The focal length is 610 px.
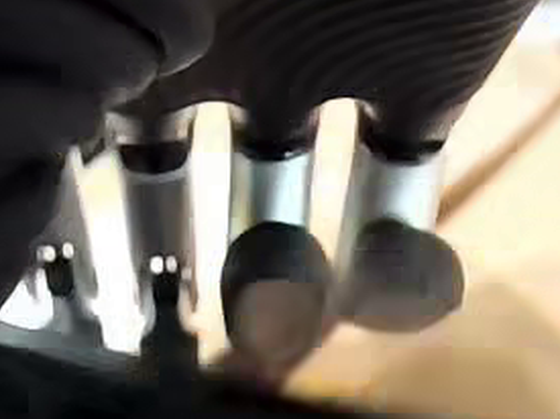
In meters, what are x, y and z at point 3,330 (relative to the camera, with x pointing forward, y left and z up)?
(0.121, 0.058, -0.025)

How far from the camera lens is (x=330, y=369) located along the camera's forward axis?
4.99 inches

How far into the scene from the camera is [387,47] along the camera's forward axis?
0.088 metres

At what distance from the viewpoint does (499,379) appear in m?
0.137

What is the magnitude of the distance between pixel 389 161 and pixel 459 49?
0.098ft

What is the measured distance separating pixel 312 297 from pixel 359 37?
5.2cm

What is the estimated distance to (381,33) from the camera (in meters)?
0.085

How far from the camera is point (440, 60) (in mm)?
91

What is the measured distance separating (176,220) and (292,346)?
3.5 cm

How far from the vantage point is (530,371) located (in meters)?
0.142

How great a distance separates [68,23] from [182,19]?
15mm

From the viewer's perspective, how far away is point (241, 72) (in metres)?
0.092

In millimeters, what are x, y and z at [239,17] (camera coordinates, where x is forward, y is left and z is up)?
(80, 5, 22)

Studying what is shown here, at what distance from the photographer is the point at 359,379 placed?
127 millimetres

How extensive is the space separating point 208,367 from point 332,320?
2.7 centimetres

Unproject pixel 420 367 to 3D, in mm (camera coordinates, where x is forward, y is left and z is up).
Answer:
(134, -30, -34)

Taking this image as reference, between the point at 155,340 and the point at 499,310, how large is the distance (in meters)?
0.089

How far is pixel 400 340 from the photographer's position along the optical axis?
13.6 cm
